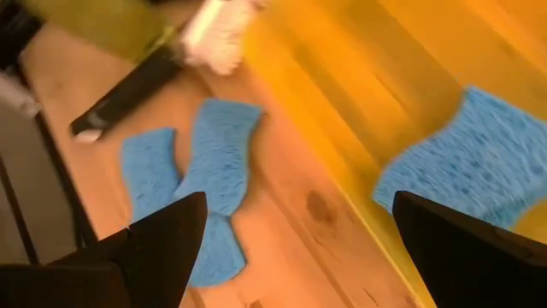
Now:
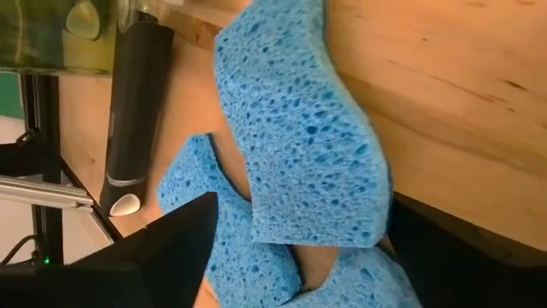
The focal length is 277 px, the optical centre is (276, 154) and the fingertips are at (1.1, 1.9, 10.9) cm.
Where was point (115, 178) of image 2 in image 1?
[96, 115]
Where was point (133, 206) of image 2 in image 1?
[93, 136]
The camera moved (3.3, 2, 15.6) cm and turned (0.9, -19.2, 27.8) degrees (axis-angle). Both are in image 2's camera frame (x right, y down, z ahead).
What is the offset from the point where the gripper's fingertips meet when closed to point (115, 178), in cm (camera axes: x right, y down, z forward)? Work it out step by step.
In image 1: (96, 115)
Lens distortion: small
Without the rotation = (96, 115) rotated by (-0.9, 19.2, -27.8) degrees = (208, 180)
Parallax in x = 208 − 115 = 93 px
Pixels from centre = 208 − 276 = -68 px
Depth = (focal length × move right − pixels from centre × move ahead) ÷ parallax = (277 × 3.3 − (-68) × 15.6) ÷ 93 = (914.1 − (-1060.8)) ÷ 93 = 1974.9 ÷ 93 = 21.2 cm
Right of the camera = (x − centre x) × depth ÷ focal length = (115 − 276) × 21.2 ÷ 277 = -12.3 cm
Down from the camera = (y − centre y) × depth ÷ focal length = (178 − 154) × 21.2 ÷ 277 = 1.8 cm
From the fingertips = (right, down, depth) − fingertips = (-12.3, 1.8, 21.2) − (1.1, 1.9, 10.9) = (-13.4, -0.1, 10.3) cm
Between the fingers? no
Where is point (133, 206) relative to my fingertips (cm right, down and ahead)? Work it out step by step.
In image 1: (93, 136)
Lens distortion: small
Without the rotation = (93, 136) rotated by (-0.9, 19.2, -27.8) degrees = (214, 198)
Parallax in x = 214 − 133 = 81 px
Pixels from centre = 214 − 276 = -62 px
Depth = (focal length × move right − pixels from centre × move ahead) ÷ parallax = (277 × 3.3 − (-62) × 15.6) ÷ 81 = (914.1 − (-967.2)) ÷ 81 = 1881.3 ÷ 81 = 23.2 cm
Right of the camera = (x − centre x) × depth ÷ focal length = (133 − 276) × 23.2 ÷ 277 = -12.0 cm
Down from the camera = (y − centre y) × depth ÷ focal length = (206 − 154) × 23.2 ÷ 277 = 4.4 cm
From the fingertips = (right, down, depth) − fingertips = (-12.0, 4.4, 23.2) − (1.1, 1.9, 10.9) = (-13.1, 2.5, 12.3) cm
Between the fingers? no
